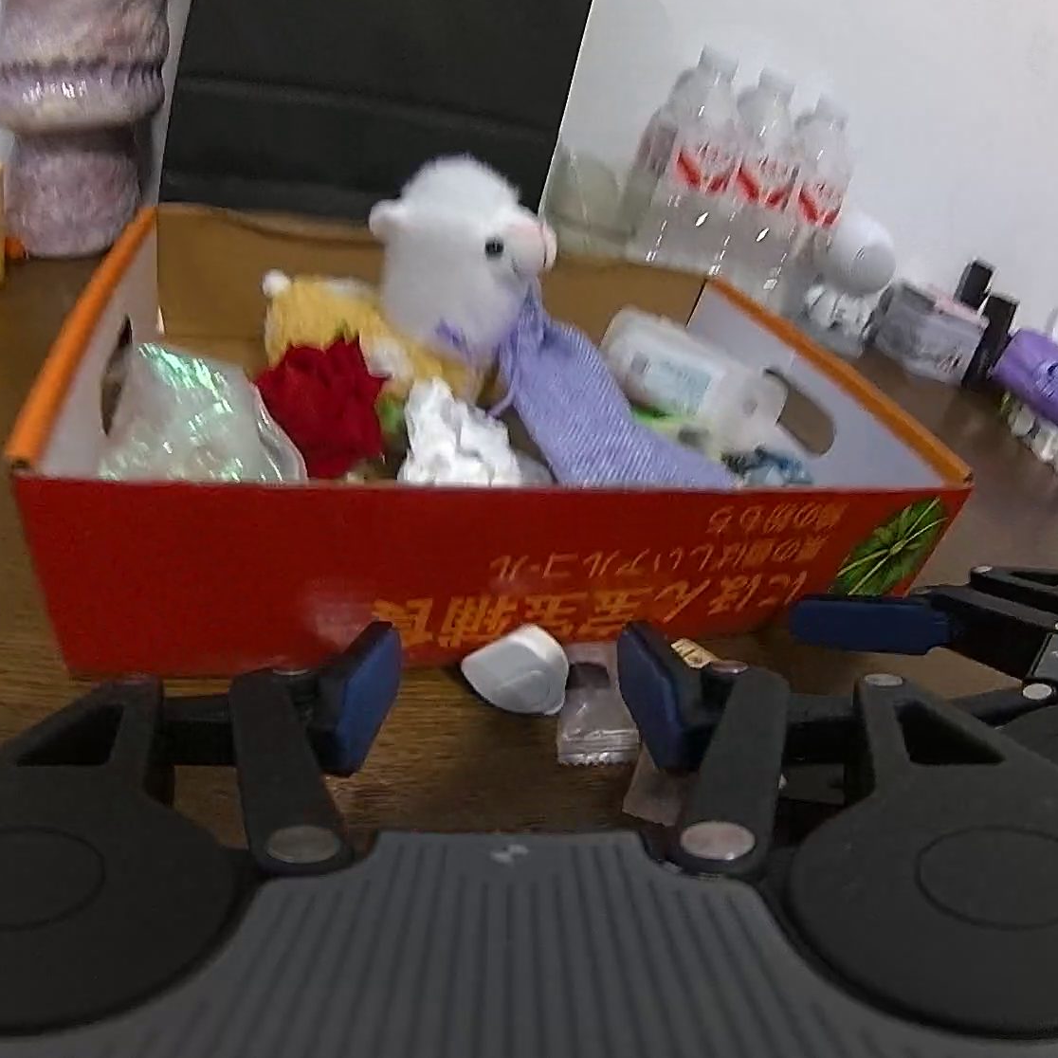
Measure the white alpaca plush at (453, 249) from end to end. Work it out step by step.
Physical size ≈ 7.0 cm
Edge pixels: (401, 331), (500, 176)
Apparent size = √((500 − 401)² + (331 − 176)²) = 184 px
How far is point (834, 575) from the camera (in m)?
0.24
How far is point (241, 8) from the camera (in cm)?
34.7
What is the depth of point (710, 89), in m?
0.51
